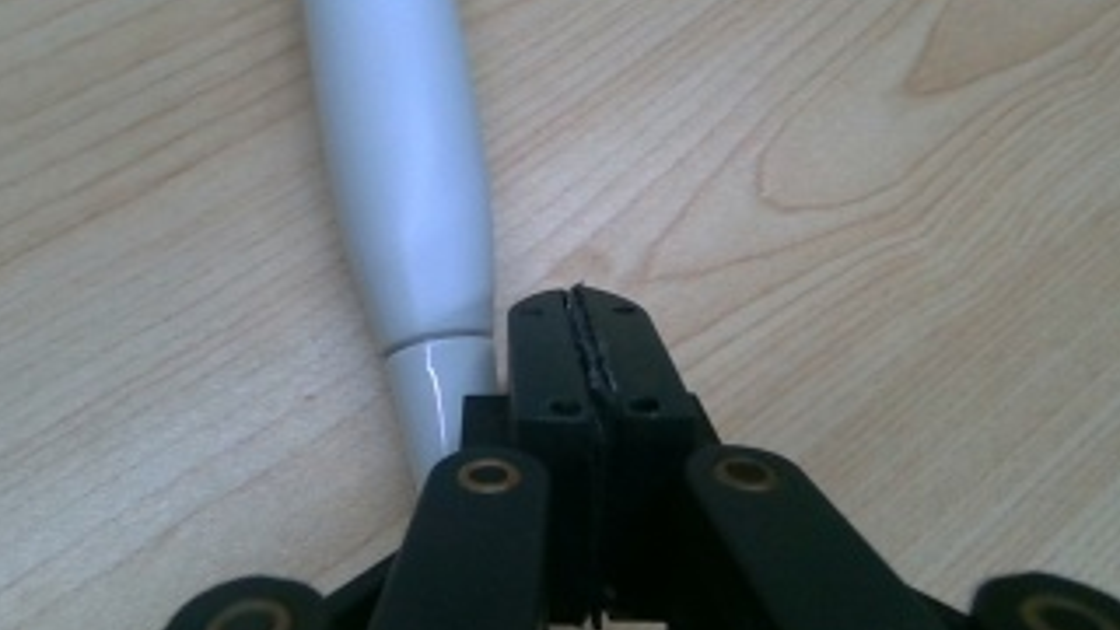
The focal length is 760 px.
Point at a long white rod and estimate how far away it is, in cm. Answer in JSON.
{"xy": [393, 138], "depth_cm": 11.1}
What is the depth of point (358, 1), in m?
0.115
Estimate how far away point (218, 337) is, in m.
0.118
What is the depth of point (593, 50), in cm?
14.2
